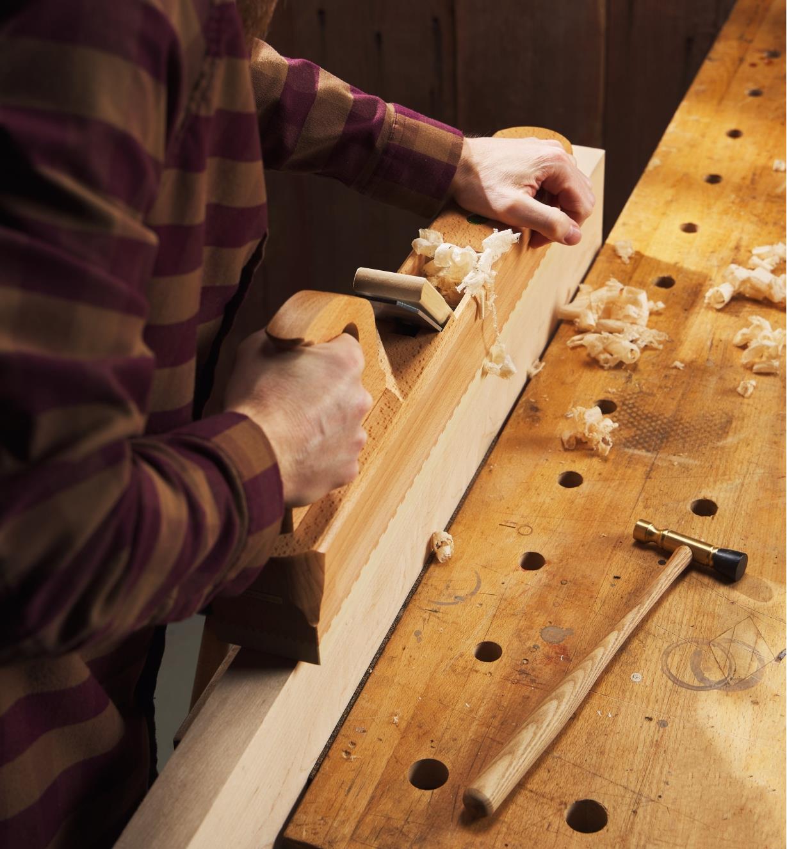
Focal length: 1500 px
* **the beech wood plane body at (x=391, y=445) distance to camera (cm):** 100
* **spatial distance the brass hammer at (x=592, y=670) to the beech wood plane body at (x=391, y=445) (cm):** 20
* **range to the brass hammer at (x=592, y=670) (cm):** 99
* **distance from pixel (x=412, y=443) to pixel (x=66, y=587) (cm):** 35
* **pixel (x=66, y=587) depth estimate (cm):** 75
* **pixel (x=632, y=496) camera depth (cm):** 114
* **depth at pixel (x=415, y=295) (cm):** 104
